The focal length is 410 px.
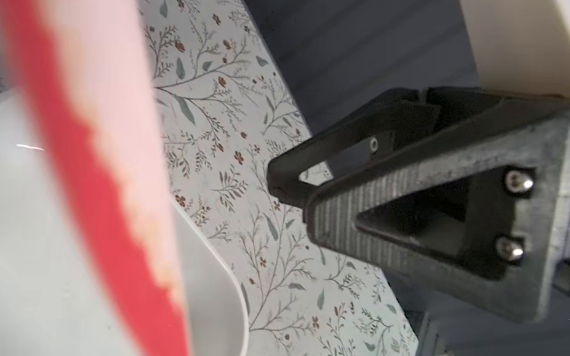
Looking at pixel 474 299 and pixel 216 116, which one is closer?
pixel 474 299

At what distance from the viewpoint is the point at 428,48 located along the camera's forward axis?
2.240ft

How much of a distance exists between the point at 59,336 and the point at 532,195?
0.902ft

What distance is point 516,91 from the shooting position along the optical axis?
17.5cm

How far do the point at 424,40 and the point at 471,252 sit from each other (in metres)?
0.591

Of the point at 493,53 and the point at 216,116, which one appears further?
the point at 216,116

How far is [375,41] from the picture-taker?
0.706 metres

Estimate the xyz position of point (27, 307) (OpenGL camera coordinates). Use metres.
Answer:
(-0.174, -0.083, -0.250)

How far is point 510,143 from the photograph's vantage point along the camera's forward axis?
0.442ft

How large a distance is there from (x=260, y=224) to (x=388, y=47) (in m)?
0.367

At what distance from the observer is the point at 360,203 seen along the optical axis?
5.49 inches

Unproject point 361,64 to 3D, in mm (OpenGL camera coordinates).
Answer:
(116, 176, -724)

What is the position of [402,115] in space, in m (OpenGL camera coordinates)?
(0.046, 0.024, -0.187)

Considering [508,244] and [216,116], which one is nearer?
[508,244]

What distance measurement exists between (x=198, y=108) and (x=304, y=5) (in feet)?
1.117

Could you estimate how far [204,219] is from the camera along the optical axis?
1.399 feet

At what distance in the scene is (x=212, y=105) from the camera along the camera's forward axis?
0.512 meters

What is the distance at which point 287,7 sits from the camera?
0.741 metres

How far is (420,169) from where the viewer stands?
0.453 ft

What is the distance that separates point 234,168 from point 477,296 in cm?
37.6

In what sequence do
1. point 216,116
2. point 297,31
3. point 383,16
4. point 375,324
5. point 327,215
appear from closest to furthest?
point 327,215 → point 216,116 → point 375,324 → point 383,16 → point 297,31

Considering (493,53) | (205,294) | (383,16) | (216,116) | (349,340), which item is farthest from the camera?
(383,16)

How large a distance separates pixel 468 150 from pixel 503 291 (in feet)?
0.144
